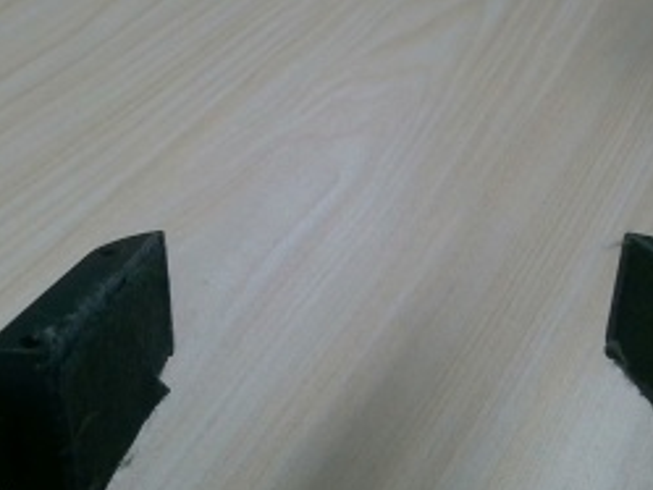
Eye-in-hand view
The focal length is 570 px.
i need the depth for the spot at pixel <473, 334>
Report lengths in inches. 7.2 inches
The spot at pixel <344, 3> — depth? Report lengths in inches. 10.3 inches
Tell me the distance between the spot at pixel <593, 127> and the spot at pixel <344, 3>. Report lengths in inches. 4.9 inches
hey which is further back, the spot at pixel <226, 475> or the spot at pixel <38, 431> the spot at pixel <226, 475>
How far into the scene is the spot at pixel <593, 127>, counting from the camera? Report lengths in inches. 9.0 inches
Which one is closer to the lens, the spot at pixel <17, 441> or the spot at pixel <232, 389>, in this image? the spot at pixel <17, 441>
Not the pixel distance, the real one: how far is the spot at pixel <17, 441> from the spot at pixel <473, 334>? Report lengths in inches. 5.6 inches
